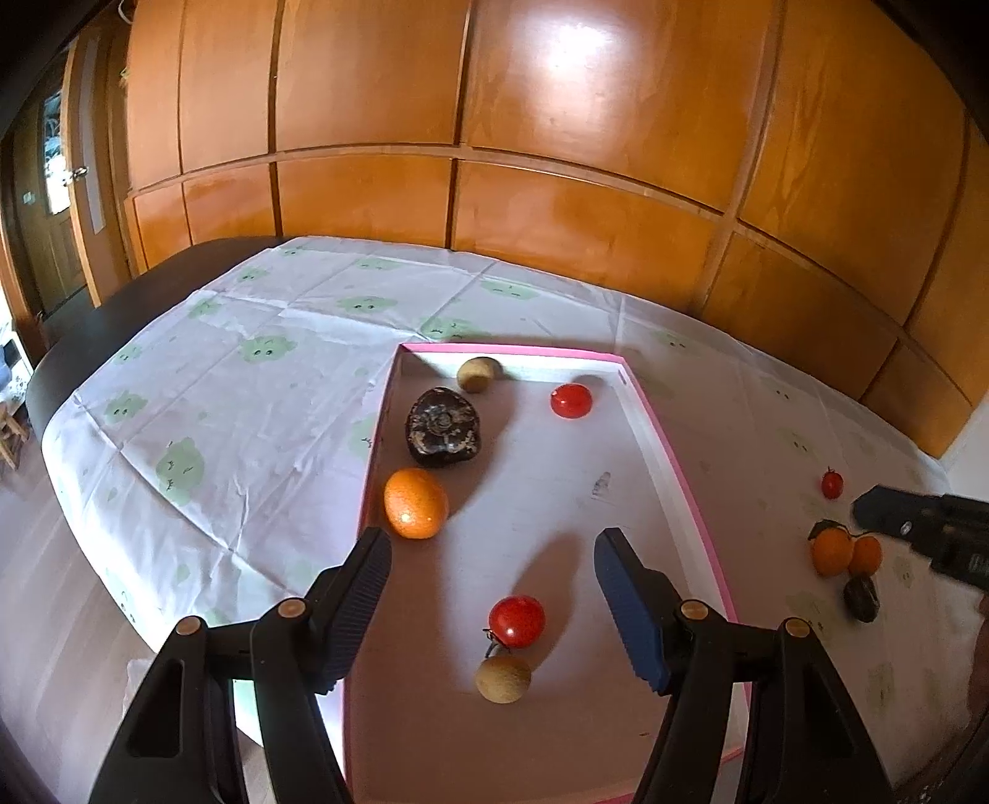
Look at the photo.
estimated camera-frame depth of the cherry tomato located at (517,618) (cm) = 15.9
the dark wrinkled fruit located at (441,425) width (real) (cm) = 4.7
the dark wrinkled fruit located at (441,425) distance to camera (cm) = 23.3
